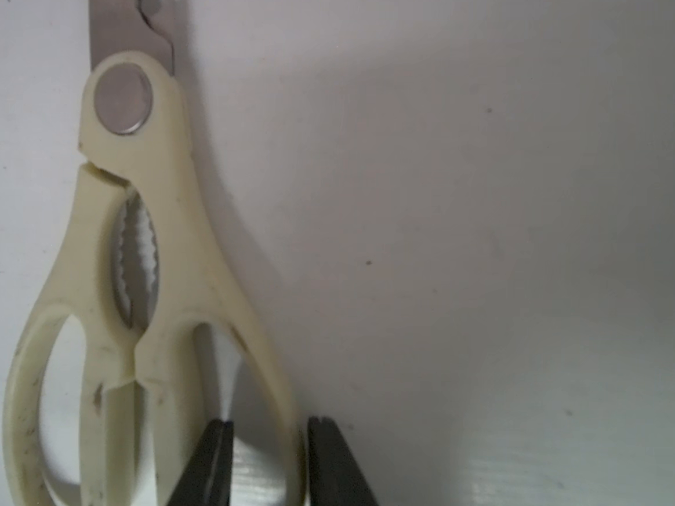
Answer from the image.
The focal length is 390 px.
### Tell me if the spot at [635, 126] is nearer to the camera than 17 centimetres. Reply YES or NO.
YES

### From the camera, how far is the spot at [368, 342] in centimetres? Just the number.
9.4

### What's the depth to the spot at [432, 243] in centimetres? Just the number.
9.1

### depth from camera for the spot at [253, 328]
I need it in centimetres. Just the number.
8.8

